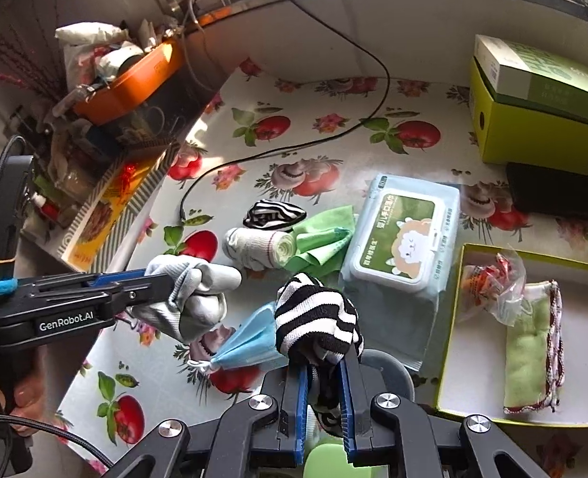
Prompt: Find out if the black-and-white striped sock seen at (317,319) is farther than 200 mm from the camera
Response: No.

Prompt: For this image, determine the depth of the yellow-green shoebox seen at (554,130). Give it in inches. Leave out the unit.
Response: 8.9

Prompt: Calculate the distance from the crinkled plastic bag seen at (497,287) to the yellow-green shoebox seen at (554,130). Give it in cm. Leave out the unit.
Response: 22.0

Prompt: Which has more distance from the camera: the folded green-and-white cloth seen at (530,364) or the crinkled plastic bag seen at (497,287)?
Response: crinkled plastic bag

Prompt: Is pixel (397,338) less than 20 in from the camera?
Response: Yes.

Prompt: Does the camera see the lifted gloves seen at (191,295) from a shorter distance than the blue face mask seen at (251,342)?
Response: Yes.

